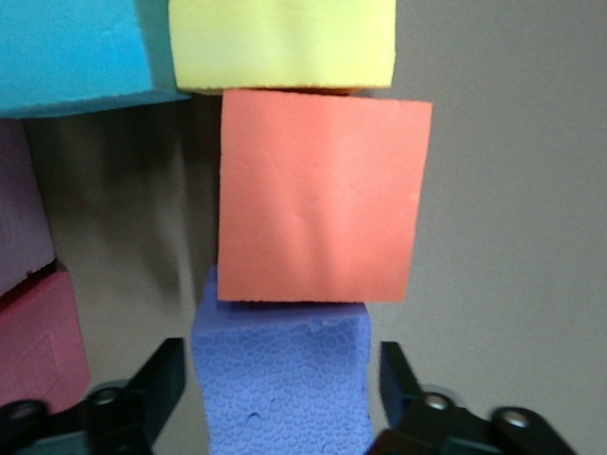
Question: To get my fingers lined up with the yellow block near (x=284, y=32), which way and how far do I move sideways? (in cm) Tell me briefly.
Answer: About 0.5 centimeters right, I think.

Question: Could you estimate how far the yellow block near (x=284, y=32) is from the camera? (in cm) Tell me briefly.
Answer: Depth: 10.0 centimeters.

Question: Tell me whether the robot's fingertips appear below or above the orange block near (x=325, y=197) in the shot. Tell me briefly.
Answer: In the shot, the robot's fingertips are below the orange block near (x=325, y=197).

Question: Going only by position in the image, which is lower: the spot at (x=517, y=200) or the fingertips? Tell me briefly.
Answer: In the image, the fingertips appear lower than the spot at (x=517, y=200).

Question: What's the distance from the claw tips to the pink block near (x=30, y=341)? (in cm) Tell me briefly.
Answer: Looks like 9.6 centimeters.

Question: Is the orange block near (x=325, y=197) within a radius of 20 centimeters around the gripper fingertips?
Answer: yes

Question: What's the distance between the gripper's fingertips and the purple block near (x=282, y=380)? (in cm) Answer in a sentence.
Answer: That's about 4.0 centimeters.

